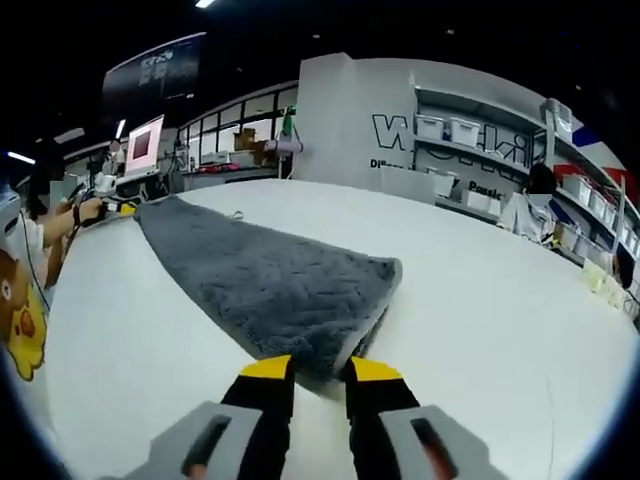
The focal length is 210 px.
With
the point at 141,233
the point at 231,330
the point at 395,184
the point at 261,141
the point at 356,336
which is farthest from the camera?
the point at 261,141

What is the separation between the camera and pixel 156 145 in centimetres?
57.8

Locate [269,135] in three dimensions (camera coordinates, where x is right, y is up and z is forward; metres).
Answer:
(-1.048, 2.450, 3.711)

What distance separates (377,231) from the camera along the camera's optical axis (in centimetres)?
42.9

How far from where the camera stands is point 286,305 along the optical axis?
0.171m

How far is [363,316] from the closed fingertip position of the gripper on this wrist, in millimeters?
31

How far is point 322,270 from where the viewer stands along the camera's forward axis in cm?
22.4

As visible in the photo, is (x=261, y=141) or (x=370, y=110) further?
(x=261, y=141)

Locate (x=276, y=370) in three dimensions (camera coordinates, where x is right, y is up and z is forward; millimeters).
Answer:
(-21, -54, 87)

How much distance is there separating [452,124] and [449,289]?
2020 mm

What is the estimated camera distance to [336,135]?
259.9cm

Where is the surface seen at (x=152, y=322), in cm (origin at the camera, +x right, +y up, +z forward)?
(-15.9, -6.3, 14.4)

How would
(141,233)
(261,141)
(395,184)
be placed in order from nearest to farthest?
(141,233)
(395,184)
(261,141)

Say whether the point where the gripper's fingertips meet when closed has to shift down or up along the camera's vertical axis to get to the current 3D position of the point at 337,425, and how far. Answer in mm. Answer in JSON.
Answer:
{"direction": "down", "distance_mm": 45}

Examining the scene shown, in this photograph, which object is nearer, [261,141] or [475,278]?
[475,278]

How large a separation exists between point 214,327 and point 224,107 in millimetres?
5750

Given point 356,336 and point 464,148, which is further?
point 464,148

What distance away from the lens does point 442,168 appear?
216.0 cm

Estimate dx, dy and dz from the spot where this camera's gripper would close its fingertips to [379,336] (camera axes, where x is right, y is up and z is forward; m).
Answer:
(0.039, -0.014, 0.039)

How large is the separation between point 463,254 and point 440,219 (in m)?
0.319

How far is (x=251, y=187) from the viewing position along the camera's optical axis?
3.005 ft

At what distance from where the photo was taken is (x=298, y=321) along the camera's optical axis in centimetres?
15.4

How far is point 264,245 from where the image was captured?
272mm

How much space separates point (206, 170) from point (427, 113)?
2.957 m

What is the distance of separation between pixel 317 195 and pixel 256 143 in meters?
2.567

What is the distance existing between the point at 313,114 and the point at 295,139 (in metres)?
0.607

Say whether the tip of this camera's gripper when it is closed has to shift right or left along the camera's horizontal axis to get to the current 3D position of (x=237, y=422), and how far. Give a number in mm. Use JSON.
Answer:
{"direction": "left", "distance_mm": 38}
